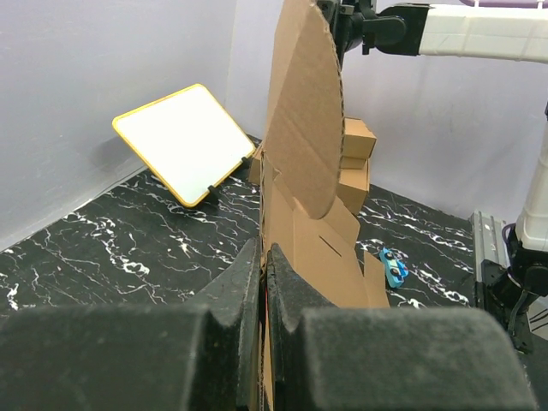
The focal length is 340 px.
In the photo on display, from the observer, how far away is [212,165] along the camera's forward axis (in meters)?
0.709

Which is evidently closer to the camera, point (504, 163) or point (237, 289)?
point (237, 289)

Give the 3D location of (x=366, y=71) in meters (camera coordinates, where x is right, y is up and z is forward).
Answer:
(0.231, 0.321, 0.785)

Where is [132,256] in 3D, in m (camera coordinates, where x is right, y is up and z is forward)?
(-0.220, -0.079, 0.544)

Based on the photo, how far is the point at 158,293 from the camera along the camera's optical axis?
50.0cm

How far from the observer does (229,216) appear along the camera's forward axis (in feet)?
2.180

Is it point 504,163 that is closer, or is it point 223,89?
point 504,163

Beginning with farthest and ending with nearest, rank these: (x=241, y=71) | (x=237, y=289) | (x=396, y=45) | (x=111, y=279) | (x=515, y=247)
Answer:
(x=241, y=71)
(x=515, y=247)
(x=111, y=279)
(x=396, y=45)
(x=237, y=289)

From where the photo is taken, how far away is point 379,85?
786 millimetres

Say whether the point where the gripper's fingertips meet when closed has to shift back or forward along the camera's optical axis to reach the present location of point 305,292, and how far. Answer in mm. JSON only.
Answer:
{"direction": "back", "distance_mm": 60}

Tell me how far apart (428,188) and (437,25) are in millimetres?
519

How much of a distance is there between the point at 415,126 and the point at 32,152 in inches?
30.67

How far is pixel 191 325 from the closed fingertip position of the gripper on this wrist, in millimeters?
111

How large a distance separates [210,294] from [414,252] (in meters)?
0.673

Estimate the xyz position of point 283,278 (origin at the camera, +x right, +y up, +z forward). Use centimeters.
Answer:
(0.5, -2.1, 10.1)

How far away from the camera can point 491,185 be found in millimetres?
789

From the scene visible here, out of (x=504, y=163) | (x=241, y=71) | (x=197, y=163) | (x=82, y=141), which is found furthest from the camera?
(x=241, y=71)

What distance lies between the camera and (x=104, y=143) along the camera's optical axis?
0.645 metres

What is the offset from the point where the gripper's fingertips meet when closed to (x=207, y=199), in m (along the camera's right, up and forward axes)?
(-0.122, 0.035, 0.542)

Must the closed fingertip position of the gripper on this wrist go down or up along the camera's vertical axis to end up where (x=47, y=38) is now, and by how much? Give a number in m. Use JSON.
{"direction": "up", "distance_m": 0.266}

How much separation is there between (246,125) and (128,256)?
60.1 centimetres

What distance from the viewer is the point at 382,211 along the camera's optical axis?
0.769 metres

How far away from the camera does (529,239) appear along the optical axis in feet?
1.664

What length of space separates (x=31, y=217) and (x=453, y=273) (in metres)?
0.769

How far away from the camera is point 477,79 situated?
0.694m

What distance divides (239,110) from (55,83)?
0.557 m

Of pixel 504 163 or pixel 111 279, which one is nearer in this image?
pixel 111 279
